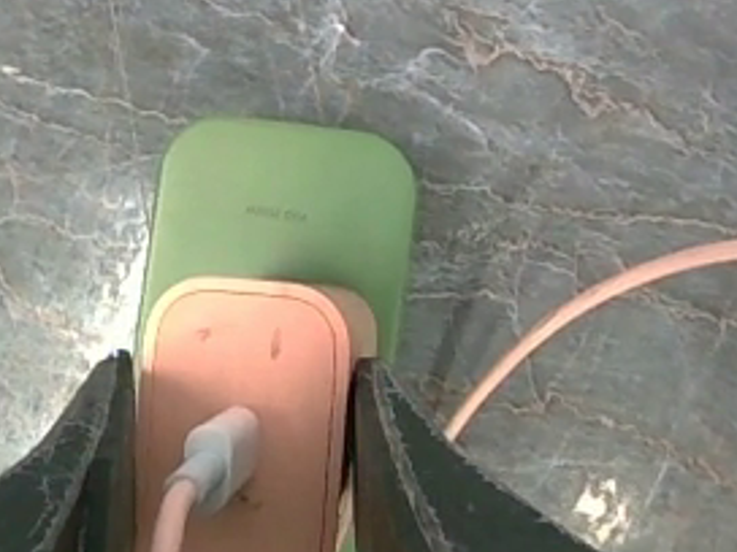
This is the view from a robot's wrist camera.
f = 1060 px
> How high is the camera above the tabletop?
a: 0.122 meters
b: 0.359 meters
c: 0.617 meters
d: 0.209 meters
d
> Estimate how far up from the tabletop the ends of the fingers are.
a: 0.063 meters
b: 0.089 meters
a
